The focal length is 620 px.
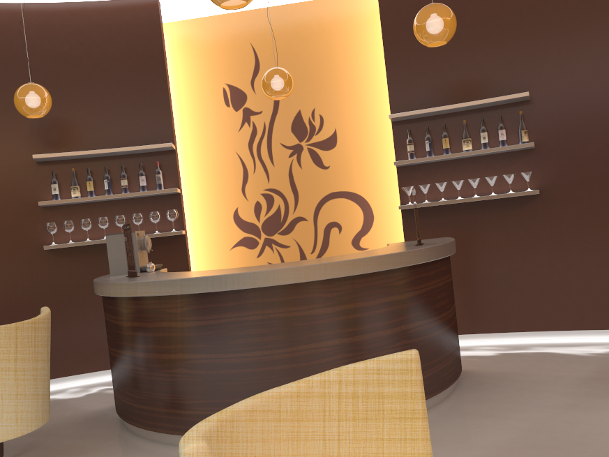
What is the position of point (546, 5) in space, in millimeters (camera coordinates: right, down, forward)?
(2172, -1997, 5633)

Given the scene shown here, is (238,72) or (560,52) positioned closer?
(560,52)

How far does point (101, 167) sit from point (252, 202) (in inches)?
67.3

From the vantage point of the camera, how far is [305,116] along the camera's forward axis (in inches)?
274

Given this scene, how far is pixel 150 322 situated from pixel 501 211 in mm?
3502

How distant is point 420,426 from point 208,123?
598 centimetres

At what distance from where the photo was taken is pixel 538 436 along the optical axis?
3.53 metres

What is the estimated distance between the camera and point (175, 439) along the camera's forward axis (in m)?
4.00

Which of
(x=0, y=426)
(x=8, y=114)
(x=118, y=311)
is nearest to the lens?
(x=0, y=426)

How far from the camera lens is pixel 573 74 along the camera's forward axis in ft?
18.3

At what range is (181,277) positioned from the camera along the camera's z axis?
12.7ft

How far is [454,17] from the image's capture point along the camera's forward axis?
4.32m

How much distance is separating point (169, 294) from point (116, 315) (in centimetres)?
69

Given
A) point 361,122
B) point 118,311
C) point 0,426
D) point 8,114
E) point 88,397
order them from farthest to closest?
1. point 361,122
2. point 8,114
3. point 88,397
4. point 118,311
5. point 0,426

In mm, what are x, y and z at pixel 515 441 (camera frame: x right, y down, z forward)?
(1185, 1198, 3494)

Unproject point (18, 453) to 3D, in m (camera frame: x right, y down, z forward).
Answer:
(-1.97, 1.55, 4.20)

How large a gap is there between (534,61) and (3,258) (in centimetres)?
531

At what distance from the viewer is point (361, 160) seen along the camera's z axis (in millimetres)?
6908

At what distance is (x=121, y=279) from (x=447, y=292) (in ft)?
7.70

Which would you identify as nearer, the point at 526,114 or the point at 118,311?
the point at 118,311

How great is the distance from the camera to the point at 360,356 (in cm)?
386

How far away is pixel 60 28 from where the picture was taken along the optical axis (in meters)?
6.12

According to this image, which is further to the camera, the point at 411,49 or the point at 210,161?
the point at 210,161
